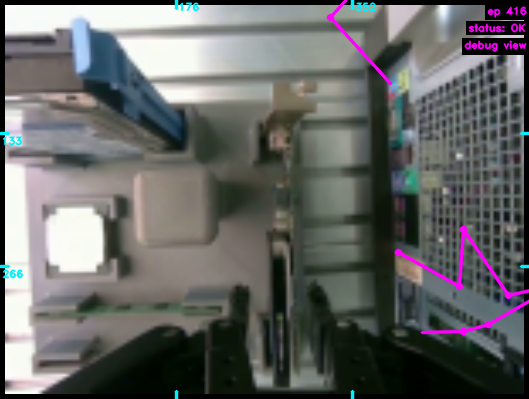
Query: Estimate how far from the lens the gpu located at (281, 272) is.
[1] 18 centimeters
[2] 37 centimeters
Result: 1
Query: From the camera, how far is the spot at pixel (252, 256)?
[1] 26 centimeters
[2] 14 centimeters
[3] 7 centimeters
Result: 1
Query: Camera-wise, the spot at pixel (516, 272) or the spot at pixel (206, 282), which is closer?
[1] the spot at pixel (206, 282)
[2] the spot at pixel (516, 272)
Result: 2
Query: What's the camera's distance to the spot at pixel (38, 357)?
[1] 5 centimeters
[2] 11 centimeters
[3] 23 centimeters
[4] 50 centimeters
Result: 3
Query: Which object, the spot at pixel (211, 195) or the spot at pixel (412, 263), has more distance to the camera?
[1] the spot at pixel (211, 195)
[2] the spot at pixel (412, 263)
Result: 2
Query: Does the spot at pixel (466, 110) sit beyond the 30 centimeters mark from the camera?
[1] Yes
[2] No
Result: 2
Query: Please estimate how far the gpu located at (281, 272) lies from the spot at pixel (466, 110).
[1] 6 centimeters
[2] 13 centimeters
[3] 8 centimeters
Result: 2
